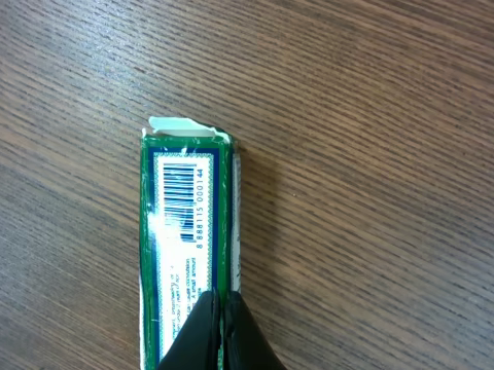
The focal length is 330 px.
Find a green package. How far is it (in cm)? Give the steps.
Pixel: (190, 159)
Endpoints: (140, 243), (239, 243)
Size in the image = 239 - 140 = 99 px
Real size ≈ 3.1 cm
Distance from the camera = focal length · real size / size in the image = 330 · 3.1 / 99 = 10.3 cm
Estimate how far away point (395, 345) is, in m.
0.12
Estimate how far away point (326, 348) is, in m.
0.13
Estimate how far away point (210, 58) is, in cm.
12.6
